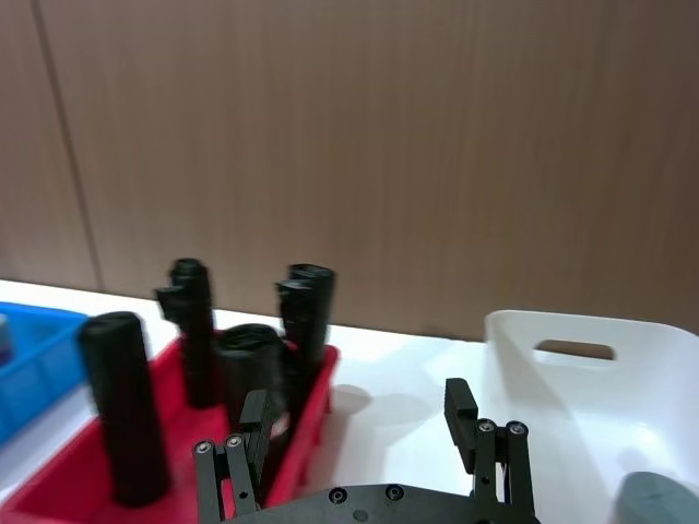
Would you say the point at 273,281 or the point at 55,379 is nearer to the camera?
the point at 55,379

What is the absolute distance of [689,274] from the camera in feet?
1.547

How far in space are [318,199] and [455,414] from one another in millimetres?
437

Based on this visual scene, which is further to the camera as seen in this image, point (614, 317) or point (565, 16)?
point (614, 317)

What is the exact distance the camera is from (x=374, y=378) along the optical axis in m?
0.508

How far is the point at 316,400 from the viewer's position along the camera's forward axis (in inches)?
14.52

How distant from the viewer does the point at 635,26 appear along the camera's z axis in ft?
1.302

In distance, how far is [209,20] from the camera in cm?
50.3

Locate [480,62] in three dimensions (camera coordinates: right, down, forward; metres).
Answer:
(0.137, -0.208, 0.445)

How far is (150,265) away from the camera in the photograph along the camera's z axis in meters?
0.654

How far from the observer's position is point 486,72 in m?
0.446

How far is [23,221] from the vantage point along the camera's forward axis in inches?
26.66

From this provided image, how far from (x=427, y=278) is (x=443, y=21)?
29.5cm

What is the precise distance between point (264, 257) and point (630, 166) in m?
0.450

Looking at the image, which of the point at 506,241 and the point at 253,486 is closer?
the point at 253,486

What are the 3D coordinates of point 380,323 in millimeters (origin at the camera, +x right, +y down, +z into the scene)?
(46, 86, 603)

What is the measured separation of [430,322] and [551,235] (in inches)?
7.43

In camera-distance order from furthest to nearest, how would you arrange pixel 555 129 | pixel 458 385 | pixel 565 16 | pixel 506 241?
1. pixel 506 241
2. pixel 555 129
3. pixel 565 16
4. pixel 458 385

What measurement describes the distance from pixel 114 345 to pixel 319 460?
0.212 m

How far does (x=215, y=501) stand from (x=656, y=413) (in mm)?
470

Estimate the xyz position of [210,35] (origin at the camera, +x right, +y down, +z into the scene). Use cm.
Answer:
(-16.4, -27.1, 50.9)

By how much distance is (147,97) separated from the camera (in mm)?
557

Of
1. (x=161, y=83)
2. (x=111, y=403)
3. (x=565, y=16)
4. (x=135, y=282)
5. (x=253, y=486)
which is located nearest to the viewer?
(x=253, y=486)
